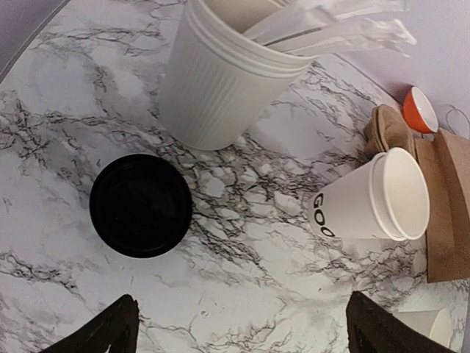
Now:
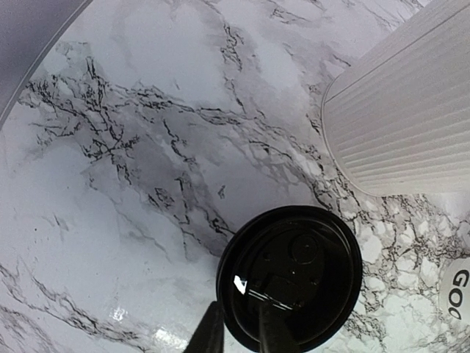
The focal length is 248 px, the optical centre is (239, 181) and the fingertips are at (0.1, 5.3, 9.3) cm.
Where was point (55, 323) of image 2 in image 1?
[4, 278]
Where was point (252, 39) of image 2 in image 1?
[113, 71]
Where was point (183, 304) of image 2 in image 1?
[84, 240]
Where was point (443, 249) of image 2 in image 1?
[297, 184]
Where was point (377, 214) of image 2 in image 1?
[214, 162]
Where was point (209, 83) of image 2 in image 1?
[87, 103]
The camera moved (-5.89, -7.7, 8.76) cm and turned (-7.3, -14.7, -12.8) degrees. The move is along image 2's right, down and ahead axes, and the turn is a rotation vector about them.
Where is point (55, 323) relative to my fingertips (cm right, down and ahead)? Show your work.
Same point in image 1: (4, 278)
Lens distortion: too large to triangulate
Estimated depth ≈ 12.2 cm
Right of the camera ≈ -13.1 cm
Down from the camera ≈ 10.1 cm
Offset = (right, down, depth) - fingertips = (-13.1, 10.1, 12.2) - (0.1, 5.3, 9.3) = (-13.2, 4.8, 2.9) cm
Between the fingers? no
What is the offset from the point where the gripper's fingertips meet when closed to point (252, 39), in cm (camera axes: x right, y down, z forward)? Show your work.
Same point in image 1: (113, 71)
Lens distortion: too large to triangulate
Estimated depth ≈ 16.4 cm
Right of the camera ≈ 1.0 cm
Down from the camera ≈ -10.5 cm
Offset = (right, down, depth) - fingertips = (1.0, -10.5, 16.4) - (0.1, 5.3, 9.3) = (0.9, -15.8, 7.1) cm
Between the fingers? no
